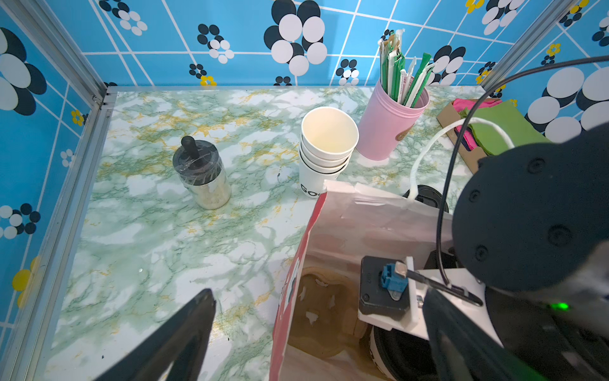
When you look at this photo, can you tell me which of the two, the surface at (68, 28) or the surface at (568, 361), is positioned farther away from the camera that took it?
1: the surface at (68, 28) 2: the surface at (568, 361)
1: the surface at (68, 28)
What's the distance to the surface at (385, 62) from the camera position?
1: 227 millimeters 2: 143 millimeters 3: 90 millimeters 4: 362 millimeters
4: 362 millimeters
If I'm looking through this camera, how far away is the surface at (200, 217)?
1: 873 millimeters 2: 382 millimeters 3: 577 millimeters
2: 382 millimeters
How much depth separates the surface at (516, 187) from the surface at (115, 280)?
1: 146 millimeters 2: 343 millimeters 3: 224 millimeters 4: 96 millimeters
3: 224 millimeters
